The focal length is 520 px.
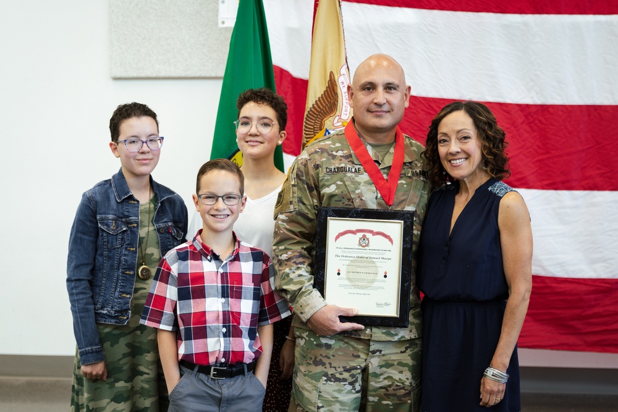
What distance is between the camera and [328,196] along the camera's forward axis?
1855 mm

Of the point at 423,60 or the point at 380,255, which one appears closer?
the point at 380,255

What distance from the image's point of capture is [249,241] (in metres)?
2.11

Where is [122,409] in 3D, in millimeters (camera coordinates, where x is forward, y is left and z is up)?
(1958, 706, -773)

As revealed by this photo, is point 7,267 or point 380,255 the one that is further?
point 7,267

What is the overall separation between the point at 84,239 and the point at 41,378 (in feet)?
7.32

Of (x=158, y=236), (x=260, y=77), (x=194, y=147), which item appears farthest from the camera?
(x=194, y=147)

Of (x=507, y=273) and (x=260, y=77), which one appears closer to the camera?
(x=507, y=273)

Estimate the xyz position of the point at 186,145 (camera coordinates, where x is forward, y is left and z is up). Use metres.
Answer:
(3.40, 0.81, 0.40)

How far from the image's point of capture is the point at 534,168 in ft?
9.61

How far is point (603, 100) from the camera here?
2916 mm

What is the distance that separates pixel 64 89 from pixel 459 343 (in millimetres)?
3019

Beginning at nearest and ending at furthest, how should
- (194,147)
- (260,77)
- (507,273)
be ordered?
(507,273)
(260,77)
(194,147)

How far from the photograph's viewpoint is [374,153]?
6.28 ft

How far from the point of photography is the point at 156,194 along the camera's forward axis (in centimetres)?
208

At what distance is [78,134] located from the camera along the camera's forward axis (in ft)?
11.4

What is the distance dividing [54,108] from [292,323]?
2498 mm

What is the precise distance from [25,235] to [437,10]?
3042 millimetres

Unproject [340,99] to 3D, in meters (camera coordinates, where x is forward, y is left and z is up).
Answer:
(2.83, -0.17, 0.58)

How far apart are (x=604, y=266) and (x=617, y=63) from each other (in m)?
1.15

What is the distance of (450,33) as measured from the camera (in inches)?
118

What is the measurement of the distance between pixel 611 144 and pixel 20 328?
394 cm

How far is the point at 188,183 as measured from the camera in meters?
3.42
